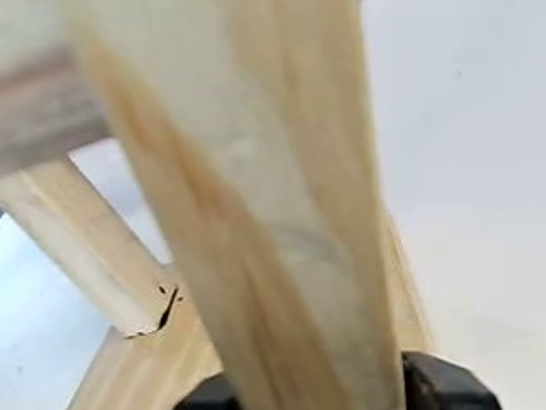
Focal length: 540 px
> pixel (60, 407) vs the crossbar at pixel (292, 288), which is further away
pixel (60, 407)
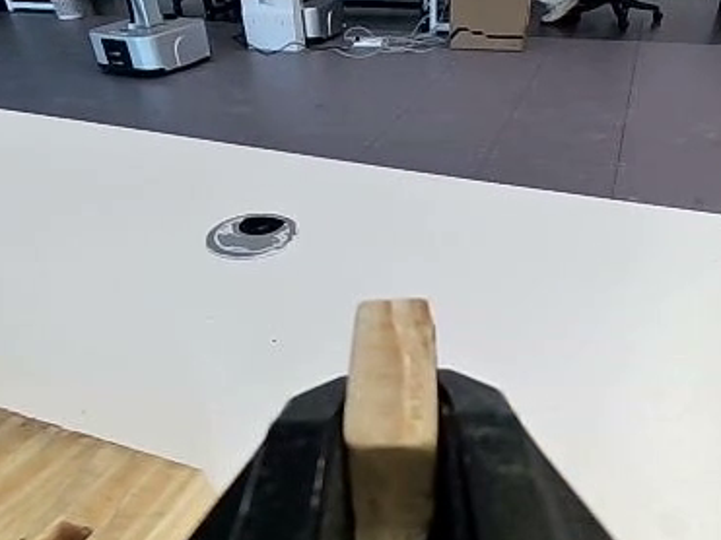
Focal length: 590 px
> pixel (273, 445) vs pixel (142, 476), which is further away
pixel (142, 476)
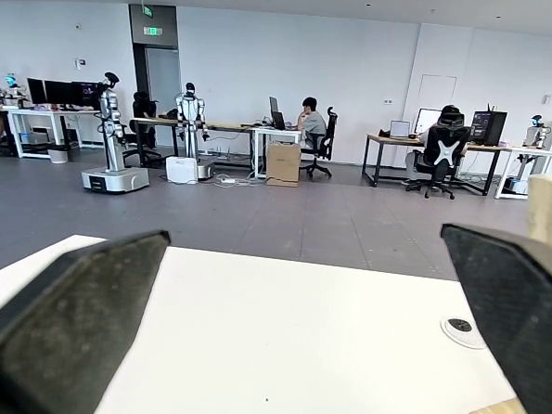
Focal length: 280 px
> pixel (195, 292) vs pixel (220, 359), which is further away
pixel (195, 292)
